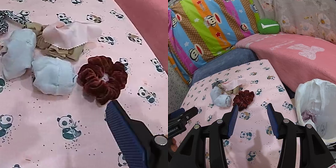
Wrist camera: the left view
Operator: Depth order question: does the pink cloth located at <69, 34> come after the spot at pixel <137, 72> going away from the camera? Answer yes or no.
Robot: no
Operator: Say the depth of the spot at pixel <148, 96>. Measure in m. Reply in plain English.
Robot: From where the picture was taken, the spot at pixel <148, 96> is about 0.306 metres away.
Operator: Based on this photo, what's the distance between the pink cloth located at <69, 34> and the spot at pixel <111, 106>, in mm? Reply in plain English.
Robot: The distance from the pink cloth located at <69, 34> to the spot at pixel <111, 106> is 178 millimetres.
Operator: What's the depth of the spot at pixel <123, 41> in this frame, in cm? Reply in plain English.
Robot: The spot at pixel <123, 41> appears at a camera distance of 37.4 centimetres.
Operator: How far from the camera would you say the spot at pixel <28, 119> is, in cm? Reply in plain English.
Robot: The spot at pixel <28, 119> is at a depth of 22.9 centimetres.
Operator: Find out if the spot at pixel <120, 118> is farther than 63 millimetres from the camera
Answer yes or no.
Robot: yes
